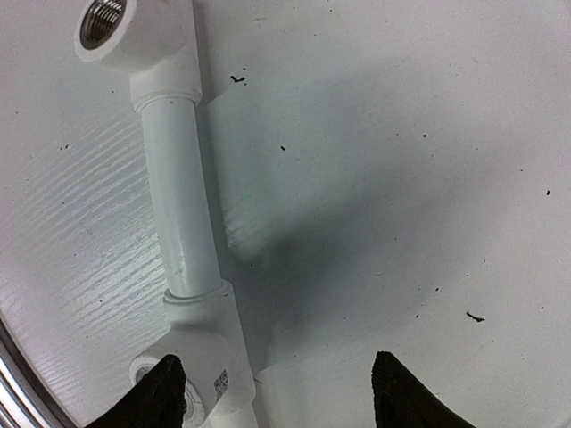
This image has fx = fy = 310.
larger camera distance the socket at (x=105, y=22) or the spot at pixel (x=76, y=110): The spot at pixel (x=76, y=110).
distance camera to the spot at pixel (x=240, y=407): 0.142 m.
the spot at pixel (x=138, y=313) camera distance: 0.154 m.
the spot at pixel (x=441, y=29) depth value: 0.157 m.
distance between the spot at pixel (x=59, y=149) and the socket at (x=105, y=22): 0.085 m.
